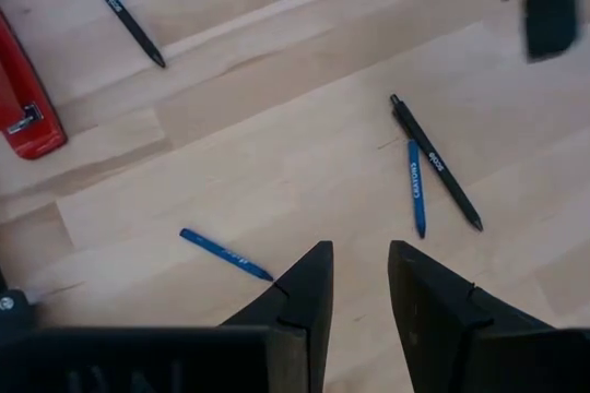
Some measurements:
Is the pen at pixel x=402, y=114 left or right of the gripper, and by how much, in inches? Round it. Answer: 2in right
Is the red stapler left or right of the gripper, and by how much, in inches? Round it. Answer: 10in left
What advance is still needed to bring the fingertips level with the red stapler, in inches? Round it. Answer: around 7in
